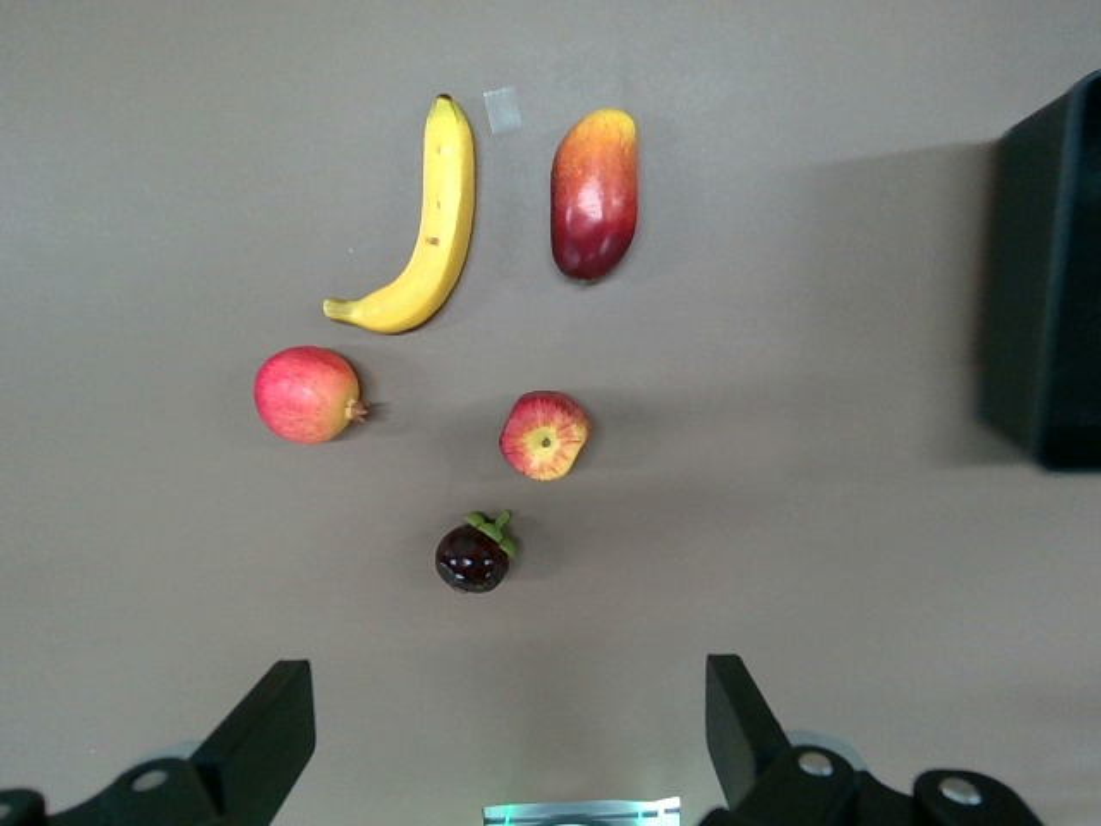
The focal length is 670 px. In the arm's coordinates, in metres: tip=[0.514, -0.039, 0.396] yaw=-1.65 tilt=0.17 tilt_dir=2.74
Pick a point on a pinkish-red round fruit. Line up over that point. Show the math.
Pinkish-red round fruit: at (307, 386)
Where the gripper would land: (570, 373)
Gap right in the image ≈ -0.194 m
Gap up in the image ≈ 0.005 m
Image right, in the arm's axes = (cos(yaw), sin(yaw)) = (cos(-1.65), sin(-1.65)) = (-0.079, -0.997)
Image up, in the arm's axes = (-sin(yaw), cos(yaw)) = (0.997, -0.079)
Move = gap right · image right + gap up · image up = -0.194 · (-0.079, -0.997) + 0.005 · (0.997, -0.079) = (0.020, 0.193) m
New position = tip + move = (0.514, -0.039) + (0.020, 0.193) = (0.534, 0.154) m
Distance to move = √(0.020² + 0.193²) = 0.194 m
Lined up already (within 0.02 m)? 0.194 ≥ 0.02, so no
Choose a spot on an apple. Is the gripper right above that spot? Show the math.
Apple: at (544, 434)
Where the gripper would land: (570, 373)
Gap right in the image ≈ -0.017 m
Gap up in the image ≈ -0.035 m
Image right, in the arm's axes = (cos(yaw), sin(yaw)) = (cos(-1.65), sin(-1.65)) = (-0.079, -0.997)
Image up, in the arm's axes = (-sin(yaw), cos(yaw)) = (0.997, -0.079)
Move = gap right · image right + gap up · image up = -0.017 · (-0.079, -0.997) + (-0.035) · (0.997, -0.079) = (-0.034, 0.020) m
New position = tip + move = (0.514, -0.039) + (-0.034, 0.020) = (0.480, -0.019) m
Distance to move = √((-0.034)² + 0.020²) = 0.039 m
Lined up (within 0.02 m)? 0.039 ≥ 0.02, so no
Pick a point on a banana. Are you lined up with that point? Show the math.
Banana: at (410, 300)
Where the gripper would land: (570, 373)
Gap right in the image ≈ -0.119 m
Gap up in the image ≈ 0.065 m
Image right, in the arm's axes = (cos(yaw), sin(yaw)) = (cos(-1.65), sin(-1.65)) = (-0.079, -0.997)
Image up, in the arm's axes = (-sin(yaw), cos(yaw)) = (0.997, -0.079)
Move = gap right · image right + gap up · image up = -0.119 · (-0.079, -0.997) + 0.065 · (0.997, -0.079) = (0.074, 0.114) m
New position = tip + move = (0.514, -0.039) + (0.074, 0.114) = (0.588, 0.075) m
Distance to move = √(0.074² + 0.114²) = 0.136 m
Lined up (within 0.02 m)? 0.136 ≥ 0.02, so no
